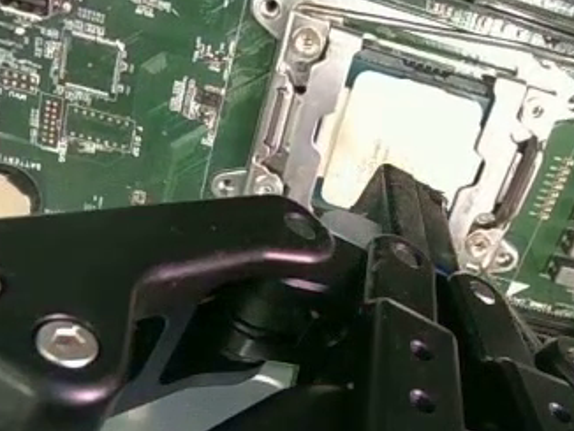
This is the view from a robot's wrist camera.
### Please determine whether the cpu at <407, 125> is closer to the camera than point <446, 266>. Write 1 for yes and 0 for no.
0

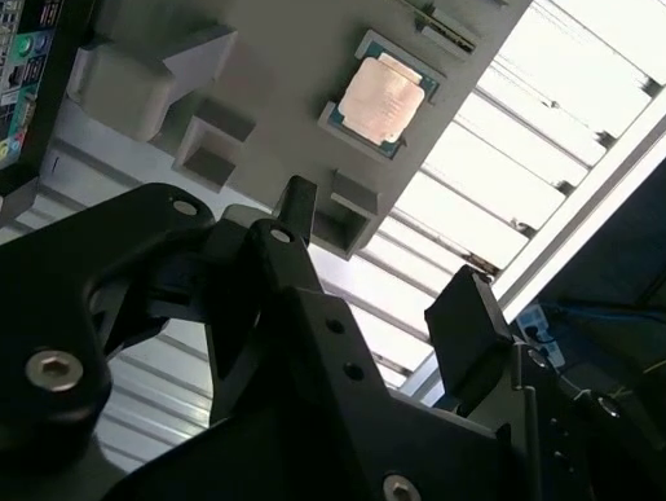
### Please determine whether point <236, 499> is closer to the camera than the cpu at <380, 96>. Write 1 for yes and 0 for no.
1

